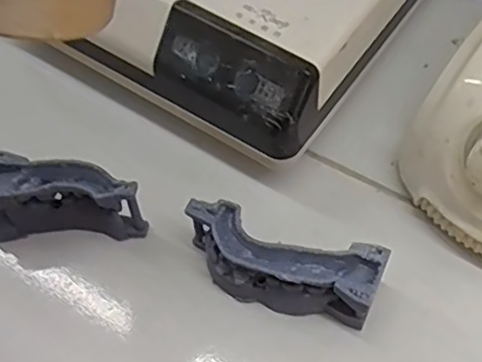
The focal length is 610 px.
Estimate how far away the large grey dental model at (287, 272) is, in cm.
27.3
